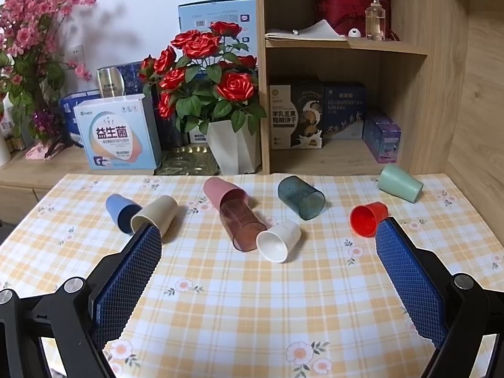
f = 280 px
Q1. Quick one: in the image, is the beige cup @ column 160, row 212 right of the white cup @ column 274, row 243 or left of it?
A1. Left.

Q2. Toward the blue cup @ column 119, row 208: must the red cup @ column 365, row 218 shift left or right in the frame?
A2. Left.

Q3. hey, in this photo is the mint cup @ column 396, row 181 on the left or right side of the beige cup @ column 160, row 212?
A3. Right.

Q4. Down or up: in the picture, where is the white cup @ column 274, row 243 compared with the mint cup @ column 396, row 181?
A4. Down.

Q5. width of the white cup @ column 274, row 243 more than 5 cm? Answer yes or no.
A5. Yes.

